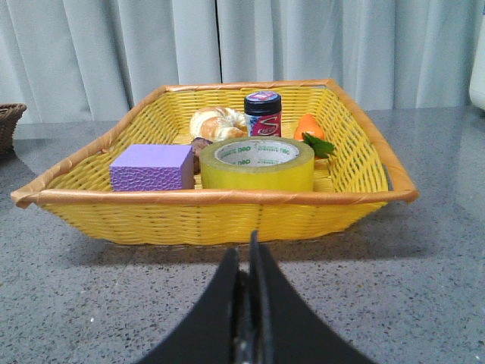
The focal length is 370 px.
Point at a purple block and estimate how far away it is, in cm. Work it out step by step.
Location: (152, 168)
Endpoints: (110, 167), (192, 167)
Apparent span = 192 − 110 = 82 px
Actual span ≈ 7.1 cm
Depth = focal length × actual span / apparent span = 370 × 7.1 / 82 = 32.0 cm
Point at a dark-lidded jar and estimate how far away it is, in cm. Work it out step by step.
Location: (261, 115)
Endpoints: (245, 113), (281, 113)
Apparent span = 281 − 245 = 36 px
Actual span ≈ 4.6 cm
Depth = focal length × actual span / apparent span = 370 × 4.6 / 36 = 47.3 cm
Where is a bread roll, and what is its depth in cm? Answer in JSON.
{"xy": [217, 123], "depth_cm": 50.5}
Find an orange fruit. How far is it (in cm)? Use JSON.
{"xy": [311, 126], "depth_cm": 48.1}
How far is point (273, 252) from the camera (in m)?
0.30
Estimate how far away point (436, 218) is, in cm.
33.6
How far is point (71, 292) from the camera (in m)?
0.27
